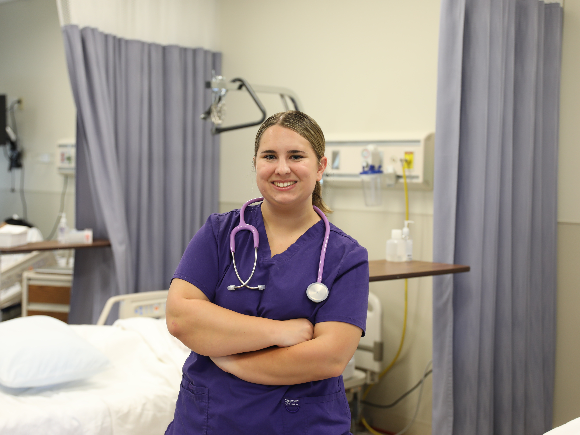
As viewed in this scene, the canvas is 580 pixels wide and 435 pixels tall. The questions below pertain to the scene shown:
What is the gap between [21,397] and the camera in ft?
6.00

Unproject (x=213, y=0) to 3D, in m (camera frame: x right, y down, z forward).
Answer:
(-0.51, -1.45, 3.66)

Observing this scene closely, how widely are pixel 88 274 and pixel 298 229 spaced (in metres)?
2.37

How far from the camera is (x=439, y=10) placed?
2.65m

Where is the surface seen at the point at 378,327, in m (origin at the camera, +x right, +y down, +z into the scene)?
(0.46, 0.57, 2.84)

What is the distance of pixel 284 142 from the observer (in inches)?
48.7

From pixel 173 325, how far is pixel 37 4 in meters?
4.60

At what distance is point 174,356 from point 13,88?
12.8 feet

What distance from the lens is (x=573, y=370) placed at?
8.11 ft

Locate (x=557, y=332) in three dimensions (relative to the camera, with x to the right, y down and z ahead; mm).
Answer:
(1221, 524, 2520)

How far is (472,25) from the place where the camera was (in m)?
2.09

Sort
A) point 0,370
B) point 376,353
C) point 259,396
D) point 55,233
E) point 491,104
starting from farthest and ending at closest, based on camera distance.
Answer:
point 55,233
point 376,353
point 491,104
point 0,370
point 259,396

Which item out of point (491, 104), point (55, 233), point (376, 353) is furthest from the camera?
point (55, 233)

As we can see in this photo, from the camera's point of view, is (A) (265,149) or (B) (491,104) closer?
(A) (265,149)

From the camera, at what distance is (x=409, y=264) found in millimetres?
2282

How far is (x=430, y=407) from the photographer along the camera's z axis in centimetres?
285

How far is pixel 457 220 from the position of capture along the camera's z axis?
2162 mm

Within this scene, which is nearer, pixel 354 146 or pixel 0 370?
pixel 0 370

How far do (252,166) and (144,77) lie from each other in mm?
1010

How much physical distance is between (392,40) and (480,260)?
1.36 m

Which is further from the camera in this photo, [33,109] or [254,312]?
[33,109]

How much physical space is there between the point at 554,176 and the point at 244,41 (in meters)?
2.13

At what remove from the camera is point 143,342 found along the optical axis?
2362 mm
